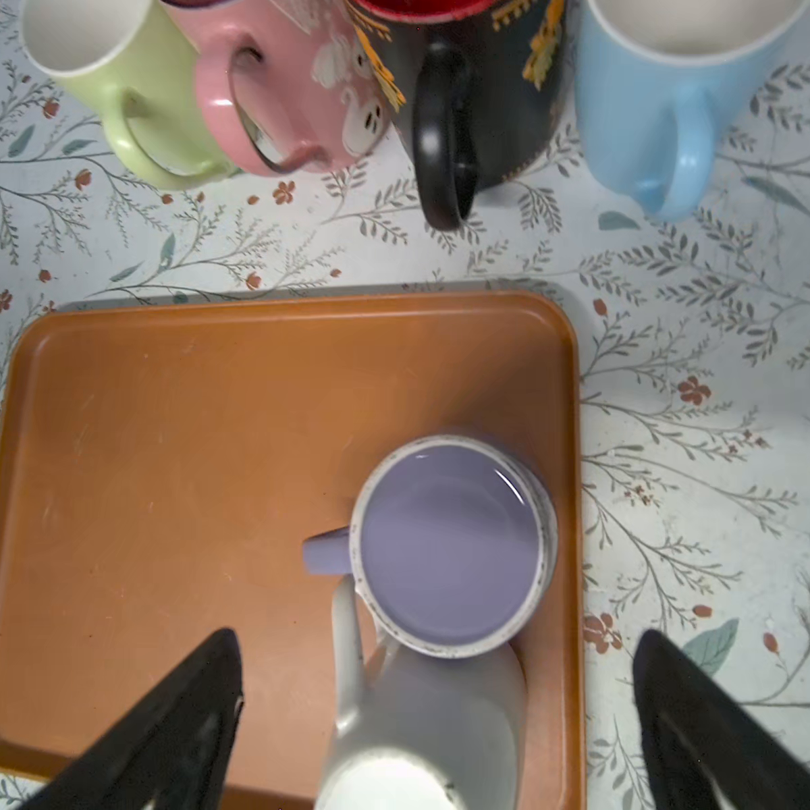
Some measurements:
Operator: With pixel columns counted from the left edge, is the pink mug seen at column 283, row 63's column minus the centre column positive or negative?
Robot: negative
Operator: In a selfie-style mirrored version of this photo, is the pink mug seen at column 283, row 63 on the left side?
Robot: no
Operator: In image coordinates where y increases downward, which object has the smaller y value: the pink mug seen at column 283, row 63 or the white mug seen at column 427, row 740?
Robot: the pink mug
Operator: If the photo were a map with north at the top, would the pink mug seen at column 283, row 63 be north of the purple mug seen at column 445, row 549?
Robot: yes
